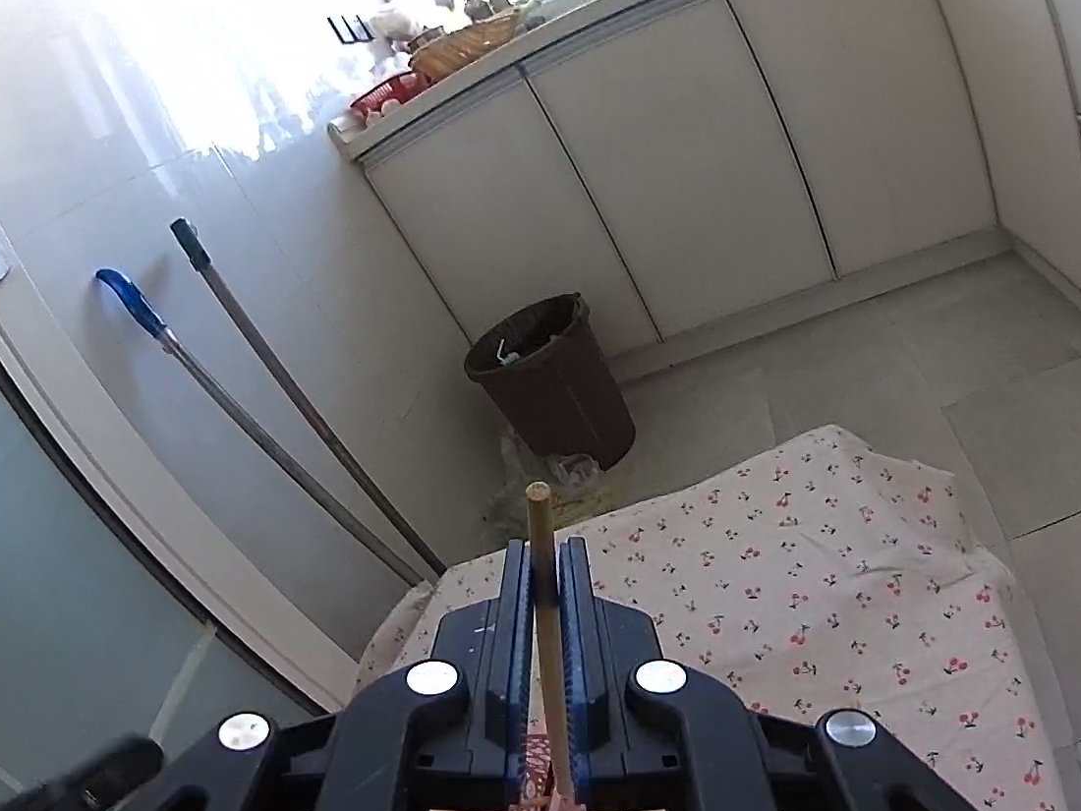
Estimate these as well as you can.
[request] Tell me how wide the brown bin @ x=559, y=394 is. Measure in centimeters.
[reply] 21.8 centimeters wide.
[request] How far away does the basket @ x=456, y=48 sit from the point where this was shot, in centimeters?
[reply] It's 109.2 centimeters away.
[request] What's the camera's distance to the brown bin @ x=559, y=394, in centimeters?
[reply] About 109.0 centimeters.
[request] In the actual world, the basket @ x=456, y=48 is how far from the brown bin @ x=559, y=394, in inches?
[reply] Roughly 29.8 inches in a straight line.
